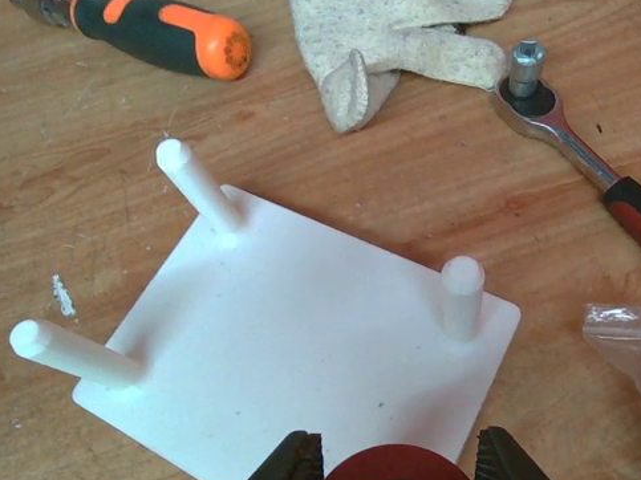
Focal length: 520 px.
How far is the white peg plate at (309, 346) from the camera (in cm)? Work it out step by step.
Physical size ~ 12.0 cm
Edge pixels: (198, 478), (312, 220)
Apparent size = sqrt((312 - 198)**2 + (478 - 220)**2) = 282 px
Depth = focal length * physical size / apparent size = 520 * 12.0 / 282 = 22.1 cm
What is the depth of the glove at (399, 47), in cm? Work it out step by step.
Physical size ~ 11.1 cm
Edge pixels: (299, 47), (499, 47)
Apparent size = 499 - 299 = 200 px
Depth = focal length * physical size / apparent size = 520 * 11.1 / 200 = 28.9 cm
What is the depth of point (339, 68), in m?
0.254
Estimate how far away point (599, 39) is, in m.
0.290
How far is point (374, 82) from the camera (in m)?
0.277
